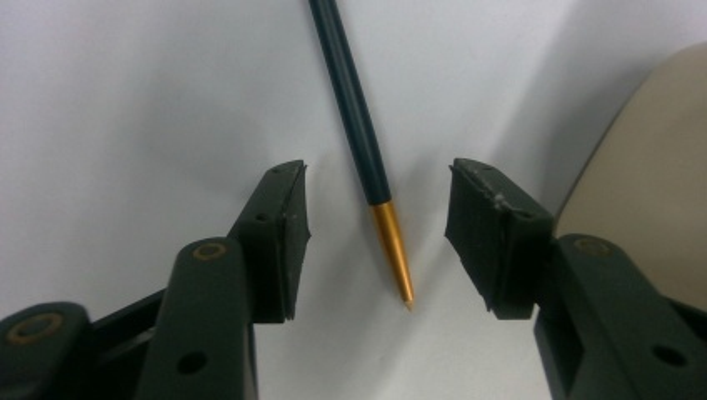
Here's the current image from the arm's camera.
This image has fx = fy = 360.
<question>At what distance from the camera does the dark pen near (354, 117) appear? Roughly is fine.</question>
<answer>About 4in.</answer>
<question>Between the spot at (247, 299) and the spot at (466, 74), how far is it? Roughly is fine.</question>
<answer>About 3in.</answer>
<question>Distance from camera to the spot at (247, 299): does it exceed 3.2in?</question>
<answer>No.</answer>
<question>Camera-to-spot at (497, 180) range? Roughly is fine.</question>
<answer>About 3in.</answer>
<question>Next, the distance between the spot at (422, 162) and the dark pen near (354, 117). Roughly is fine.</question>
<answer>About 1in.</answer>
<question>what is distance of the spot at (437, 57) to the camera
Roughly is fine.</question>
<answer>About 4in.</answer>
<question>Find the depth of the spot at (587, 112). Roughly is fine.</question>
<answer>About 5in.</answer>
